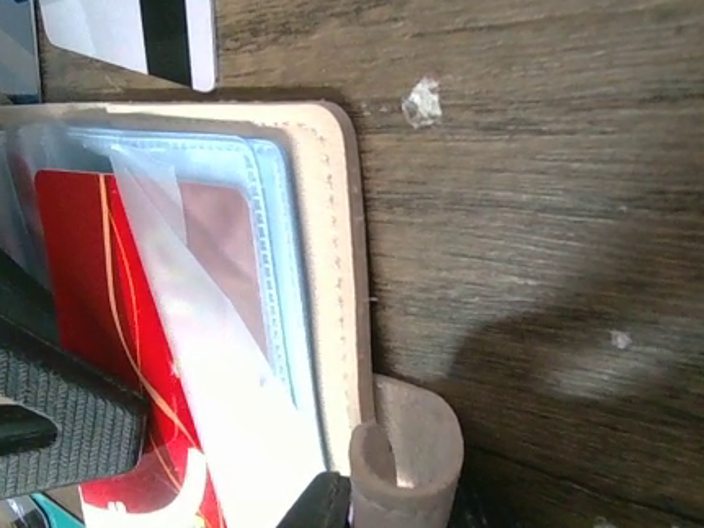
pixel (410,205) camera depth ... 8.3 cm
pixel (285,31) distance to camera ... 8.7 cm
distance pixel (561,432) to pixel (222,167) ... 6.1 cm
